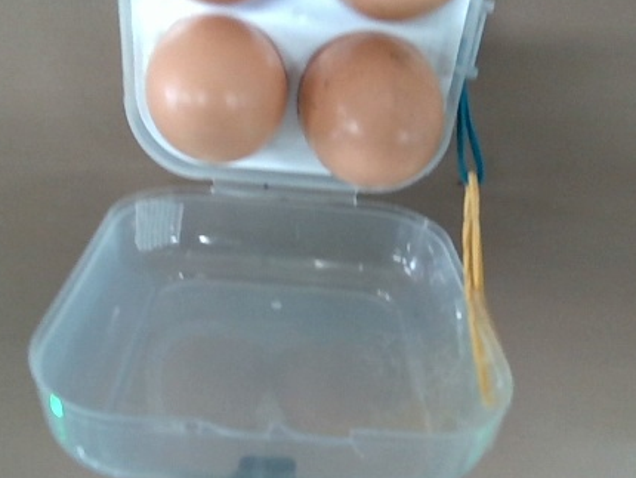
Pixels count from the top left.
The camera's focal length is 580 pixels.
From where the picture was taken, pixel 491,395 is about 128mm away.
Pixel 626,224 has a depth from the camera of 242mm.
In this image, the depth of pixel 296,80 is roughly 180mm.
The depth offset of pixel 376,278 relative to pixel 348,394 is 33mm.
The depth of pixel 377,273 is 198mm.
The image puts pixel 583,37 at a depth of 205mm.
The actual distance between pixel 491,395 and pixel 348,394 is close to 49mm.
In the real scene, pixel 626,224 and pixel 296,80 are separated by 155mm, point to point.
